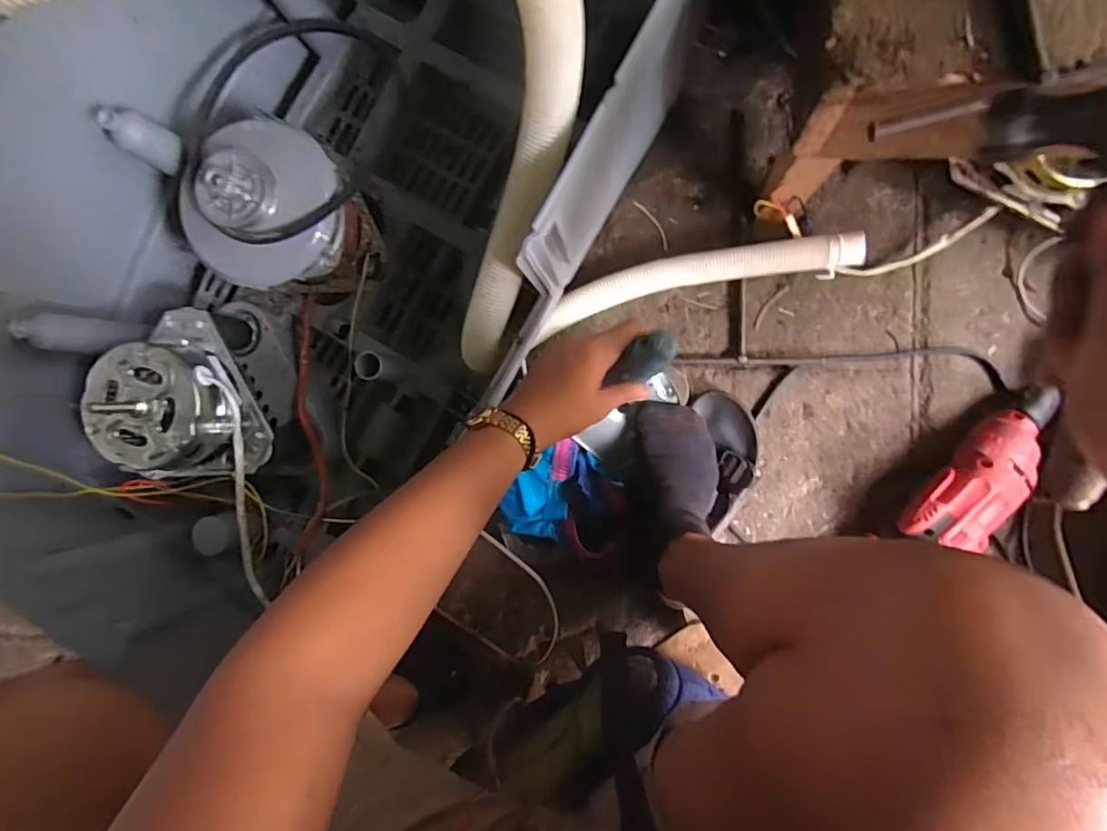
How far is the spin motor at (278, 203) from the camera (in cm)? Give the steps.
Edge pixels: (177, 205), (357, 205)
Physical size ≈ 17.9 cm
Size in the image = 357 − 177 = 180 px
Focal length ≈ 540 px
Depth = focal length × physical size ÷ size in the image = 540 × 17.9 ÷ 180 = 53.7 cm
